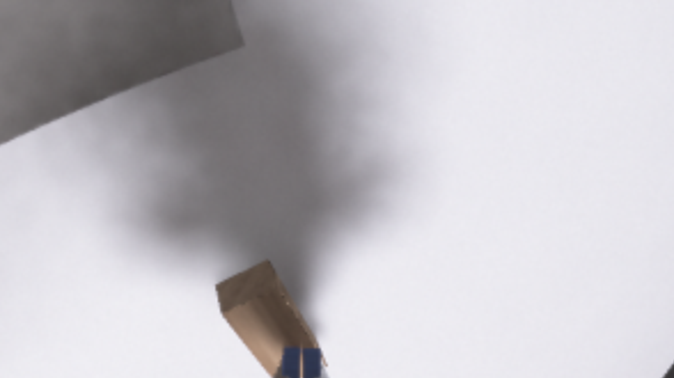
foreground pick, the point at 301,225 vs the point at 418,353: The point at 301,225
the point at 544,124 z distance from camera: 0.178 m
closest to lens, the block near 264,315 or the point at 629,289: The block near 264,315
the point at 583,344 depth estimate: 0.289 m
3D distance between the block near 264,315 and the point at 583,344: 0.241 m
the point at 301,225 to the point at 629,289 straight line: 0.241 m
